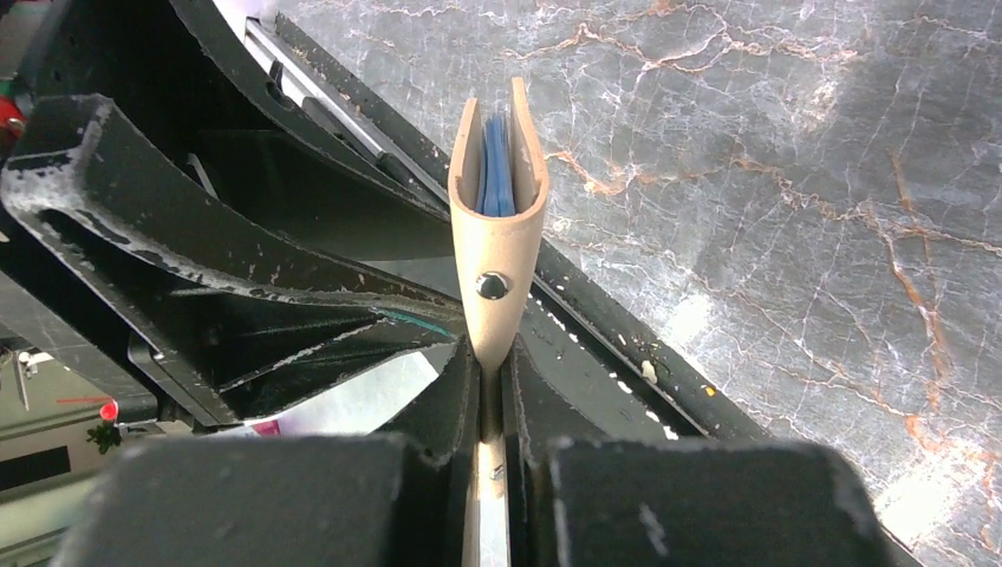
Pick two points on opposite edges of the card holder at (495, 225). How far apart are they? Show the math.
Physical size ≈ 1.8 cm
Opposite edges: (453, 230), (542, 221)
Apparent size = √((542 - 453)² + (230 - 221)²) = 89 px
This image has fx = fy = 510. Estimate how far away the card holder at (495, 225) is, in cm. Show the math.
Depth = focal length × physical size / apparent size = 510 × 1.8 / 89 = 10.3 cm
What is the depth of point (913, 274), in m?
0.180
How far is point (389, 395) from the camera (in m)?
0.465
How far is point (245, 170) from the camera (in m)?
0.146
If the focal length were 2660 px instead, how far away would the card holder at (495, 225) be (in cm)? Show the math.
Depth = focal length × physical size / apparent size = 2660 × 1.8 / 89 = 53.8 cm
